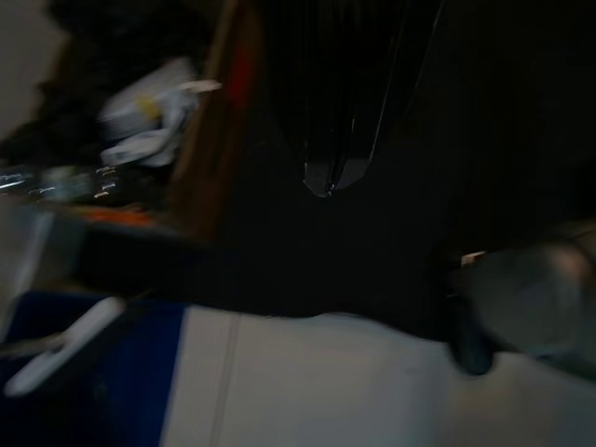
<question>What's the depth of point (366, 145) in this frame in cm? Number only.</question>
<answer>7.4</answer>
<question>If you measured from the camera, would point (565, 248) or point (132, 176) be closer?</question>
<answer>point (565, 248)</answer>
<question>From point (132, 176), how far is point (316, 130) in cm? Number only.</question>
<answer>33.2</answer>
